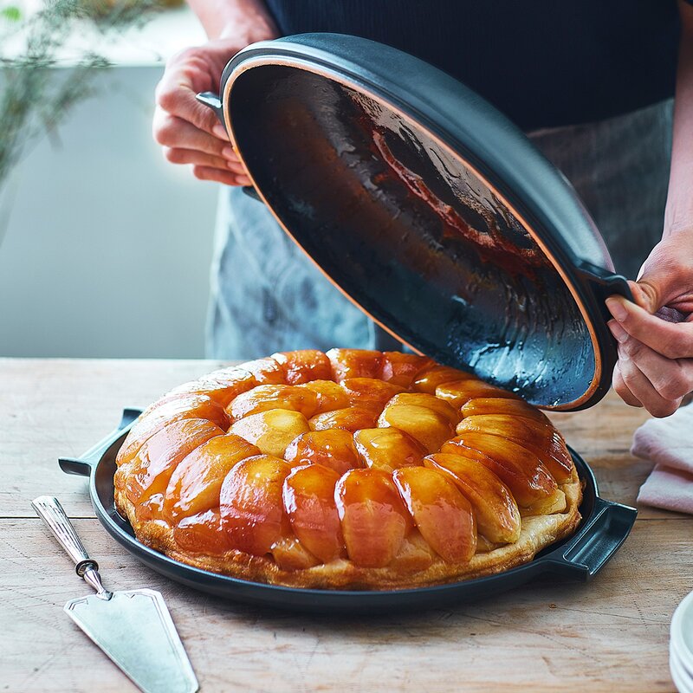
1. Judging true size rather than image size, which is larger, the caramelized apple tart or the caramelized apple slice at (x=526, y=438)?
caramelized apple tart
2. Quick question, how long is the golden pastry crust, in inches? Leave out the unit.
10.8
